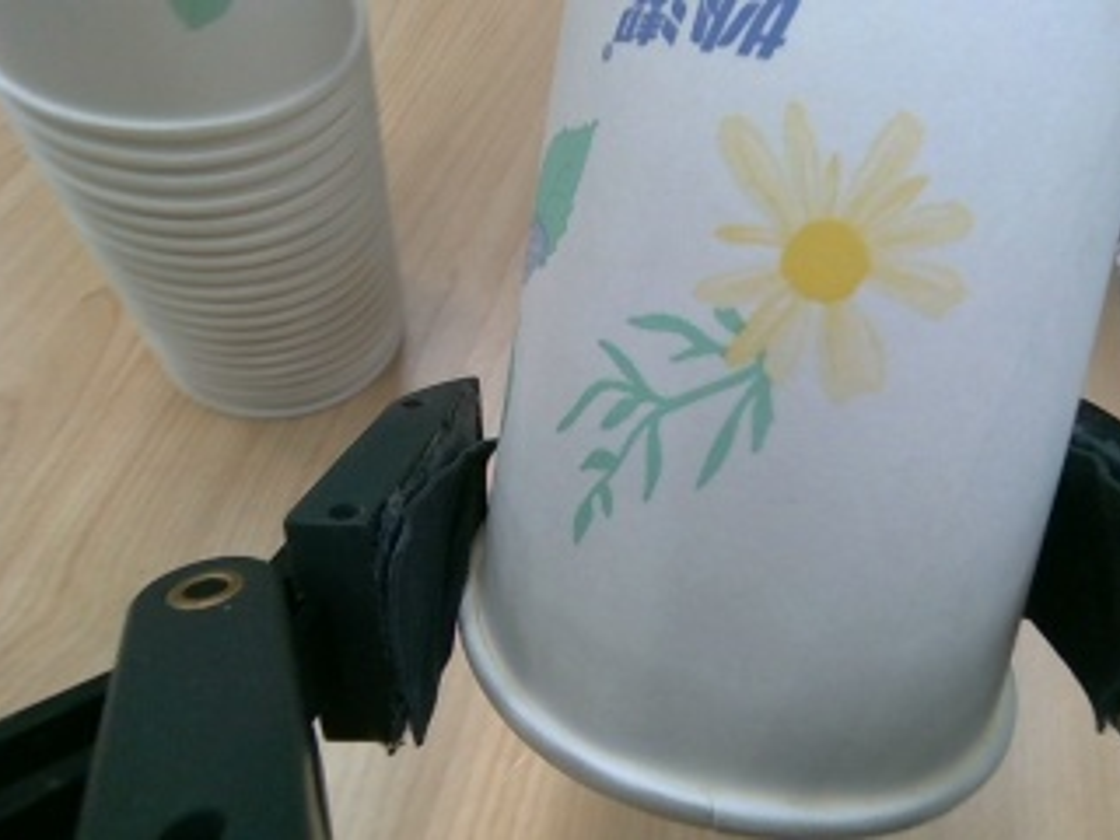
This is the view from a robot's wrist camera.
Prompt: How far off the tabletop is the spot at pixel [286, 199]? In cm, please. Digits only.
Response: 7.9

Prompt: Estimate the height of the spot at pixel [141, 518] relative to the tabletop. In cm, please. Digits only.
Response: 0.0

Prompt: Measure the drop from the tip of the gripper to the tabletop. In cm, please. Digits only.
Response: 11.3

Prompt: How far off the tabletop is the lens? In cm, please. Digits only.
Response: 20.5

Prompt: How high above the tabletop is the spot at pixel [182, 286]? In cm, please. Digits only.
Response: 5.6

